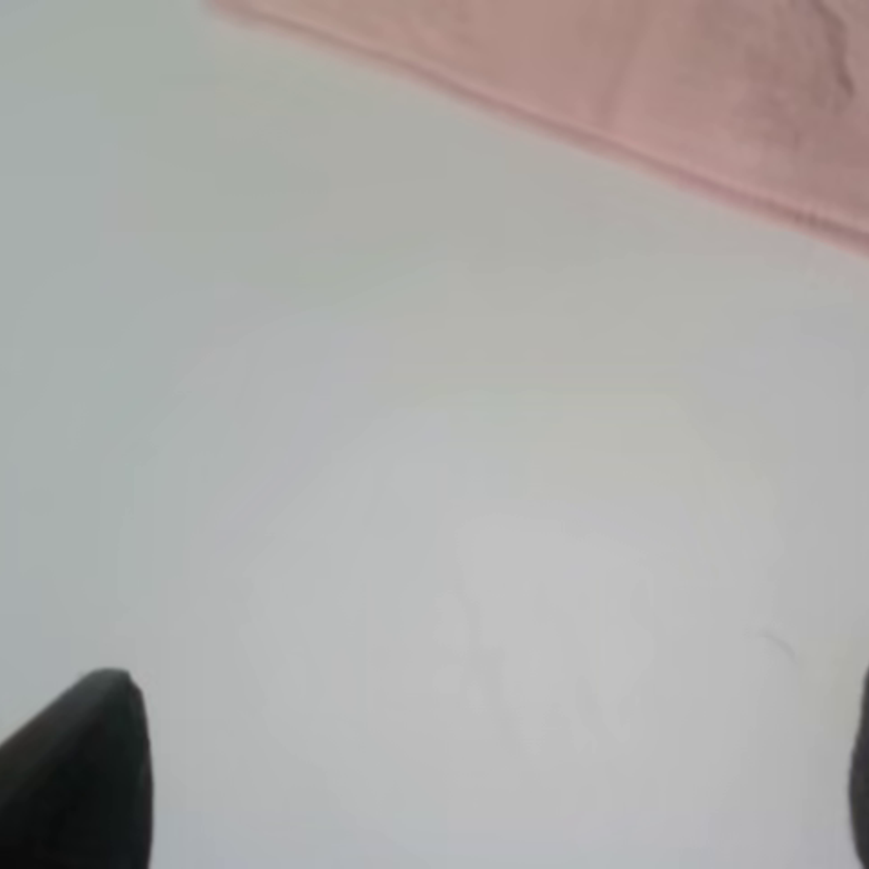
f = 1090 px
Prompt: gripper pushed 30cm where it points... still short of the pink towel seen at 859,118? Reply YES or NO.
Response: NO

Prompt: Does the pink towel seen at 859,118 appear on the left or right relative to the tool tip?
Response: Should be right.

